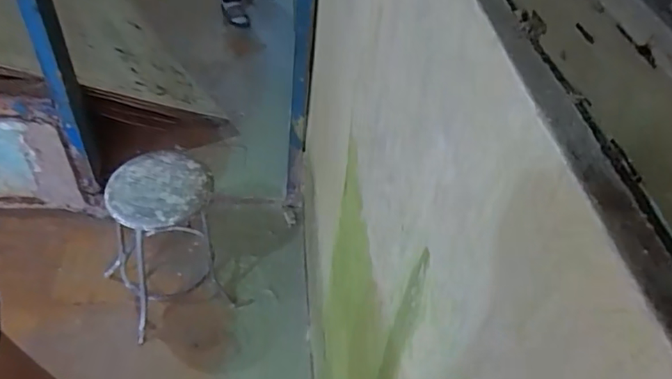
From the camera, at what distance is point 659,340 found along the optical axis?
17.7cm

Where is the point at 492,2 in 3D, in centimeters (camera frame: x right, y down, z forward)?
(10.3, -12.3, 34.1)

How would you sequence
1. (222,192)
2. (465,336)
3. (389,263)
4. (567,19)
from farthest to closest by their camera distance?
(222,192), (389,263), (465,336), (567,19)

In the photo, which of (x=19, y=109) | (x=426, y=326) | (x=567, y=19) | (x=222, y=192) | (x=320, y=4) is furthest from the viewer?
(x=222, y=192)

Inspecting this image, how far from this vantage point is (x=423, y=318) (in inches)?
17.93

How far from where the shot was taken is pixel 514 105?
0.285 metres

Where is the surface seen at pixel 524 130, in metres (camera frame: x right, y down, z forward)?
(0.099, -0.031, 0.274)

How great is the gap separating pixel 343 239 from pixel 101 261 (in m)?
1.164

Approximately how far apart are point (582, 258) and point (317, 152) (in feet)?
5.155

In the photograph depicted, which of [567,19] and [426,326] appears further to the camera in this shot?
[426,326]

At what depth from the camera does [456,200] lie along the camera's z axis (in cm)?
37.5

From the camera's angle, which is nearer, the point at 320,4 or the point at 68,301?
the point at 320,4

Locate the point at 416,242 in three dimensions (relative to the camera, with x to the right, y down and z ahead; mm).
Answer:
(74, 48, 476)

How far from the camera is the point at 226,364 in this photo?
157.0 centimetres

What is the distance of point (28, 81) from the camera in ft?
5.302

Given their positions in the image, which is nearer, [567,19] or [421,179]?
[567,19]

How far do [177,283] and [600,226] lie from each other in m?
1.645

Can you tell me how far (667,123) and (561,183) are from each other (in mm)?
49

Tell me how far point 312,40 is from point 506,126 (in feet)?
4.313

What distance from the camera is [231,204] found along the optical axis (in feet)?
6.488

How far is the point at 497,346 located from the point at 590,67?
0.165 metres

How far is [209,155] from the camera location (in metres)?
2.041

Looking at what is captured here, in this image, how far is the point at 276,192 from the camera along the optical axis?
198.8 cm
